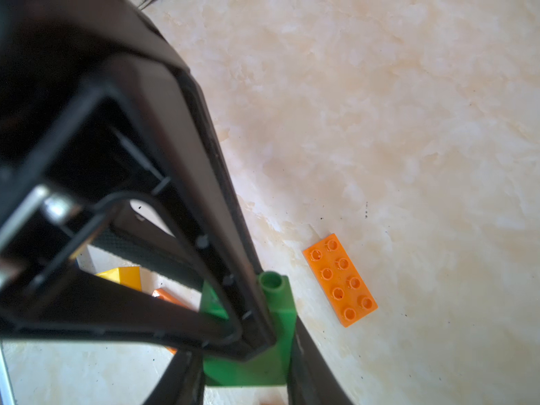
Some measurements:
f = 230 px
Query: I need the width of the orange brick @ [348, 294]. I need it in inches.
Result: 1.3 inches
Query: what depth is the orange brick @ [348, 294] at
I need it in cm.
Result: 19.0 centimetres
